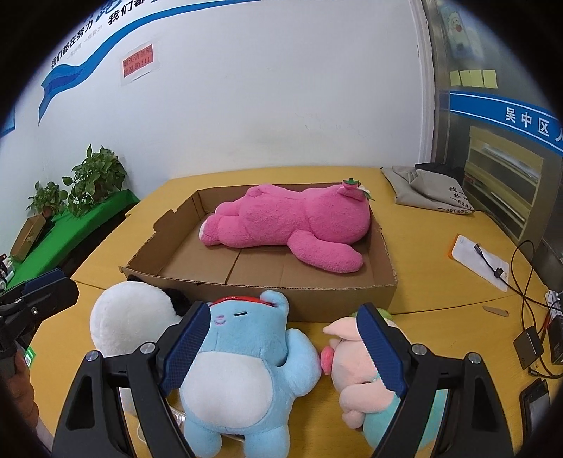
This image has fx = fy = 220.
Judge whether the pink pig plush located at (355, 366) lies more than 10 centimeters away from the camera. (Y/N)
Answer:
Y.
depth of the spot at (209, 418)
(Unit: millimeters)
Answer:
145 millimeters.
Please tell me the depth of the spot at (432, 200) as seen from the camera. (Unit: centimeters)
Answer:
56 centimeters.
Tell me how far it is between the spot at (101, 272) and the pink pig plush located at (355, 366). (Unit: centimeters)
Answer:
62 centimeters.
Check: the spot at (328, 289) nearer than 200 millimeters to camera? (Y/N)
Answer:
N.
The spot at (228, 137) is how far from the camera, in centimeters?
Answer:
90 centimeters.
